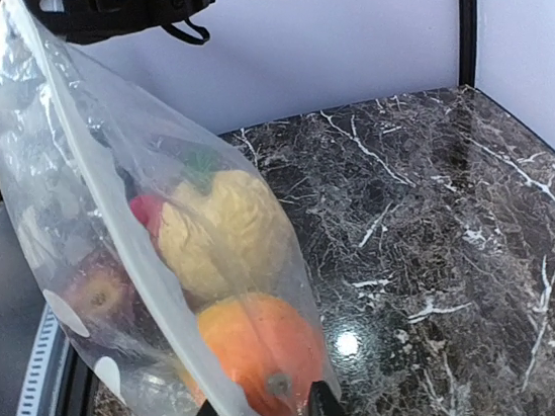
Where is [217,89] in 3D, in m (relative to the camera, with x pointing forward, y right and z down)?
(0.671, -0.120, -0.241)

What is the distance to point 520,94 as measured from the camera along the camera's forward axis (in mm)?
529

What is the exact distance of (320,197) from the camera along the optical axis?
1.560ft

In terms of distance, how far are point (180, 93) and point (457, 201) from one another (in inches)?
21.62

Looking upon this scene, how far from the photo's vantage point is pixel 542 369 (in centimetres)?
23.3

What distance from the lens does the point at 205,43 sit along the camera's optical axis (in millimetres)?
608

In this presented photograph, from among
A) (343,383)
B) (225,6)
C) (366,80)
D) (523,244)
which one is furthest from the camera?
(366,80)

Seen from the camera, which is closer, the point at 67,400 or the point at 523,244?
the point at 67,400

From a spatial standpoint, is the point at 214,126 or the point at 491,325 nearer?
the point at 491,325

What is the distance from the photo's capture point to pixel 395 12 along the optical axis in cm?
60.5

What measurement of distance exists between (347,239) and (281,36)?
43.1cm

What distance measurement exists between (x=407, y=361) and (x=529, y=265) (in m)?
0.19

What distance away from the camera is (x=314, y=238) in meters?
0.42

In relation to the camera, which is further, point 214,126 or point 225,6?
point 214,126

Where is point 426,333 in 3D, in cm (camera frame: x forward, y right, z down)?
(29.7, 14.3, 11.9)

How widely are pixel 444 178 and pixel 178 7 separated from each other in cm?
41.7

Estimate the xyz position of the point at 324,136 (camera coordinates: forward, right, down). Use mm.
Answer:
(595, 81, -126)

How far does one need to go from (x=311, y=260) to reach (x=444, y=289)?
0.15 meters

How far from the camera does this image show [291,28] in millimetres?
612

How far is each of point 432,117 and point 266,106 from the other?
0.34 m

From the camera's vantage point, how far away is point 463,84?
696 millimetres

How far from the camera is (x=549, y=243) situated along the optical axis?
0.33 metres

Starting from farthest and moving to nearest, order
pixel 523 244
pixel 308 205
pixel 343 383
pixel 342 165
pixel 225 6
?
pixel 225 6 > pixel 342 165 > pixel 308 205 > pixel 523 244 > pixel 343 383
